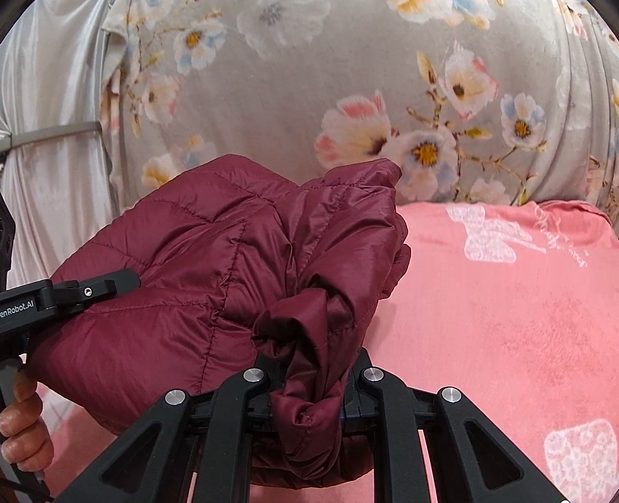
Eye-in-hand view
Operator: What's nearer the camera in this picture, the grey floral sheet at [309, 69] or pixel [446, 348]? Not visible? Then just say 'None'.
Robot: pixel [446, 348]
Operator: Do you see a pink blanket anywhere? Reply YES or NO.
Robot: YES
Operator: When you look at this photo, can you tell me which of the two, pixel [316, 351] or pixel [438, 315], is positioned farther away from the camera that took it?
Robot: pixel [438, 315]
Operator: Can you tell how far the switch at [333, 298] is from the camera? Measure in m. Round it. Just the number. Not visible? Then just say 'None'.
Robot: None
